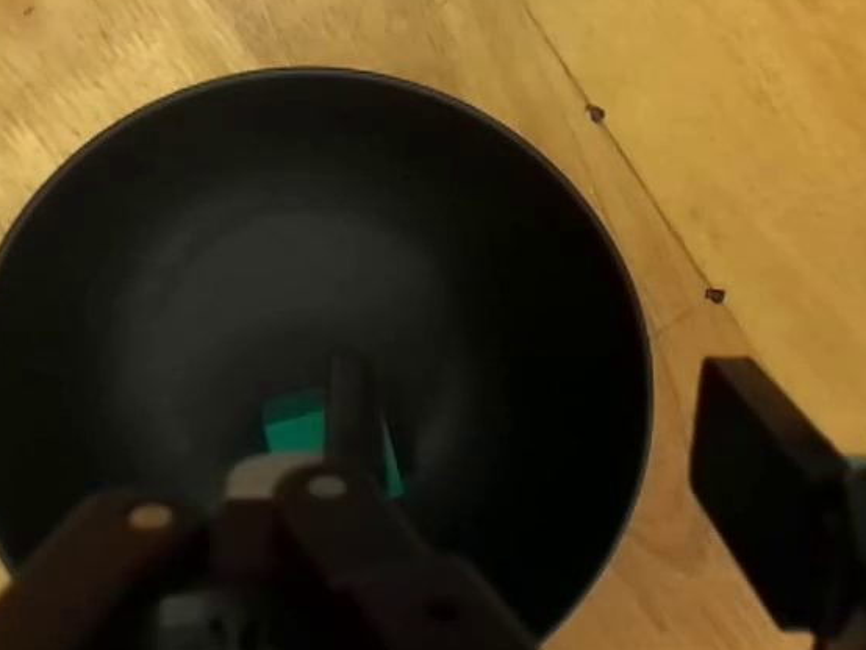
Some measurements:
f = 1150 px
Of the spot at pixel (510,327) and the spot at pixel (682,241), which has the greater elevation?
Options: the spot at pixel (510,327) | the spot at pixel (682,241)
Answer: the spot at pixel (510,327)
